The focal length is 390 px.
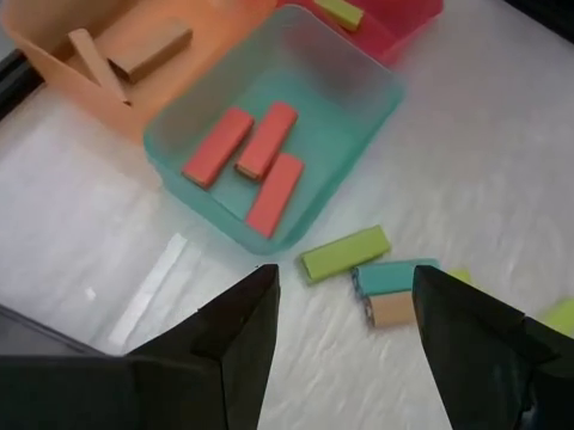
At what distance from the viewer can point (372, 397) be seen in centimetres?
29.2

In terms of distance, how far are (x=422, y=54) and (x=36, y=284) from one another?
43.4cm

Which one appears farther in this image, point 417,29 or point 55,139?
point 417,29

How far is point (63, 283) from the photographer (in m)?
0.276

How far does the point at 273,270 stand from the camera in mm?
102

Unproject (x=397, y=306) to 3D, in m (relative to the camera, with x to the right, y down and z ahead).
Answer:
(0.089, 0.074, 0.307)

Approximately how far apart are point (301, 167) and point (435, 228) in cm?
14.0

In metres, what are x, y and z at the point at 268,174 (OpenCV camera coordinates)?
(-0.016, -0.034, 0.334)

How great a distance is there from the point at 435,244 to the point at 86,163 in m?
0.306

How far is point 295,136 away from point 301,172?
44mm

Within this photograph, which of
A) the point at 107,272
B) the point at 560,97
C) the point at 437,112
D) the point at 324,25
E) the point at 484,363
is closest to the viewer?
the point at 484,363

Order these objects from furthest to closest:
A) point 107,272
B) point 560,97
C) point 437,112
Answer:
point 560,97
point 437,112
point 107,272

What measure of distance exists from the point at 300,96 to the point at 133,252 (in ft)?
0.683

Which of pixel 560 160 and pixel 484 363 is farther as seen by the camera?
pixel 560 160

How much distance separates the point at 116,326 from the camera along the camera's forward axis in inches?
10.77

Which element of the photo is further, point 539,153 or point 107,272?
point 539,153

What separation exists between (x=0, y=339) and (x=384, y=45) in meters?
0.431

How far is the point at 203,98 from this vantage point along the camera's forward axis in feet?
0.996

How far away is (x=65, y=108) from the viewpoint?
321 mm

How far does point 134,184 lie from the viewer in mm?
312

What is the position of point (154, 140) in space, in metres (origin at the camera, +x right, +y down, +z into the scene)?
(-0.094, -0.053, 0.278)

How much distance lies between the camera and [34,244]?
0.281 meters

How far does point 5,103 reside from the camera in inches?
12.00
